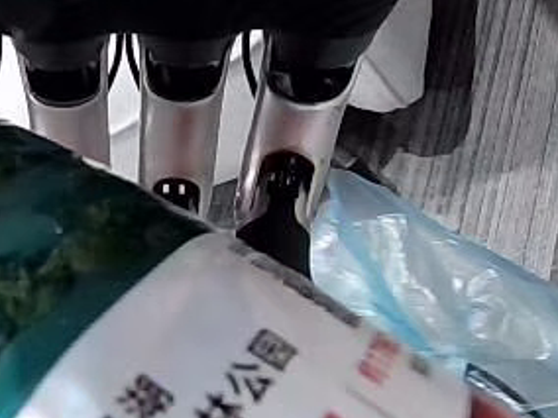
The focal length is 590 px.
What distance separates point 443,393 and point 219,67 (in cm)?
7.9

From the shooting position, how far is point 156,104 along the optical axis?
0.13 metres

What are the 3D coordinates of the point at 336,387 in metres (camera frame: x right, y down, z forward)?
(0.006, 0.020, 0.068)

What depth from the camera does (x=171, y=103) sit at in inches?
5.06

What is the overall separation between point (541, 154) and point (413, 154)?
0.12 meters

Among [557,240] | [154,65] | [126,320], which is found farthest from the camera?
[557,240]

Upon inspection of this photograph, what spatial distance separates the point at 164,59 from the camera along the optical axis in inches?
4.54

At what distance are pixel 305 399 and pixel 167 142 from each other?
83 millimetres

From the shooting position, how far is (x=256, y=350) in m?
0.07

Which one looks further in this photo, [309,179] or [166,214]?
[309,179]

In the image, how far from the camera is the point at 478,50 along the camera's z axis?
73.9cm

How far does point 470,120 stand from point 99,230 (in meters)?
0.68

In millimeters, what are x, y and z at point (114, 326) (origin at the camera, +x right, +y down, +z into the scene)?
(-18, 13, 65)

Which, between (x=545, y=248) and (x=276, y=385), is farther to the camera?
(x=545, y=248)

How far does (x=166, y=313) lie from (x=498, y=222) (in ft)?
2.04

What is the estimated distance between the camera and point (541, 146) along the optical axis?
26.02 inches

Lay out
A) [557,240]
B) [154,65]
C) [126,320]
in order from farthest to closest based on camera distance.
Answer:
1. [557,240]
2. [154,65]
3. [126,320]

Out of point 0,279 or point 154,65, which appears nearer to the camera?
point 0,279

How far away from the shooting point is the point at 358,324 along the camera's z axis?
0.256ft

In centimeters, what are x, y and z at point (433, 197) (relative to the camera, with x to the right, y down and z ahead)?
(15.9, -1.1, 69.5)

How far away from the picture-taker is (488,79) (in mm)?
719

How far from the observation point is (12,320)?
63 millimetres

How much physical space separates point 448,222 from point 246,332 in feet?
2.07
